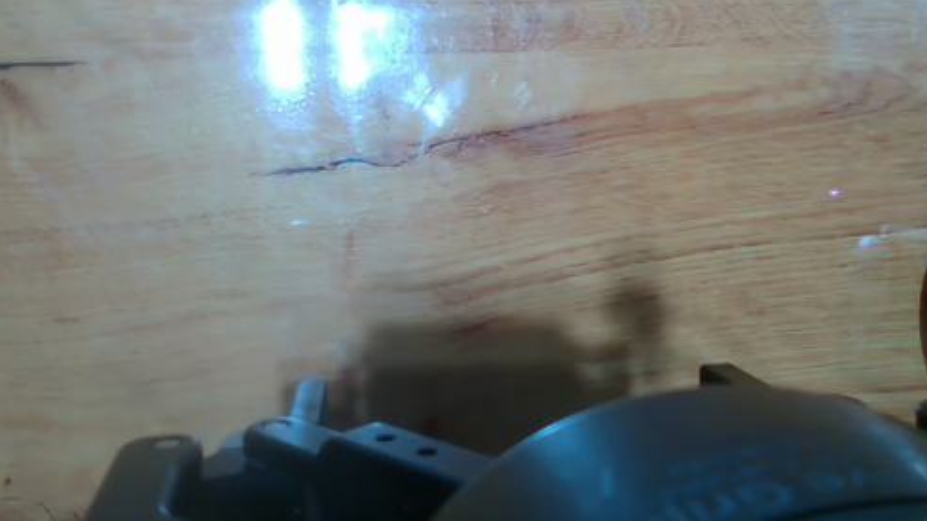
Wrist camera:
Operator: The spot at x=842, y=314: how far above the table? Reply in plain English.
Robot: It's 0.0 centimeters up.
